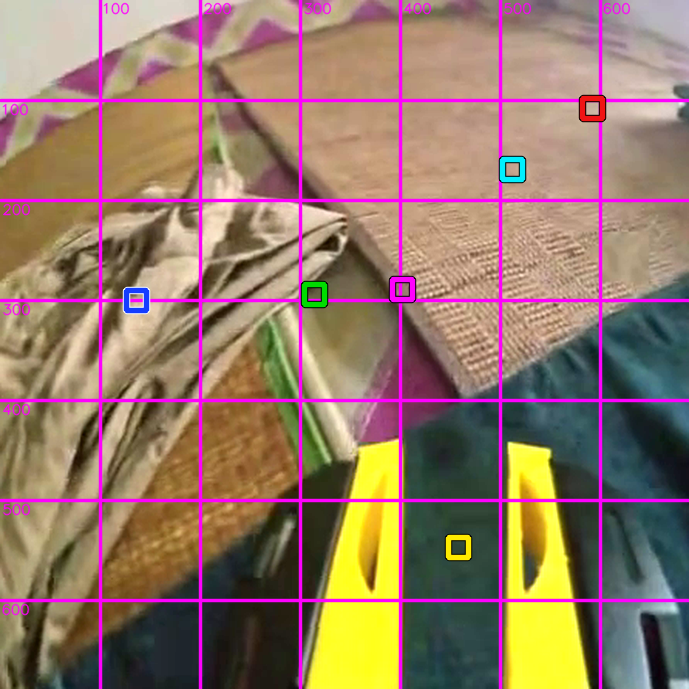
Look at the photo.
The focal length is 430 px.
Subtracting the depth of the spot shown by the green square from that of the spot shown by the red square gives 23 cm.
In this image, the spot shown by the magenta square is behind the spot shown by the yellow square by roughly 15 cm.
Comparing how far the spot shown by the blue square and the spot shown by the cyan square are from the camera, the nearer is the spot shown by the blue square.
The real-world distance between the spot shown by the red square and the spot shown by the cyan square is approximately 32 cm.
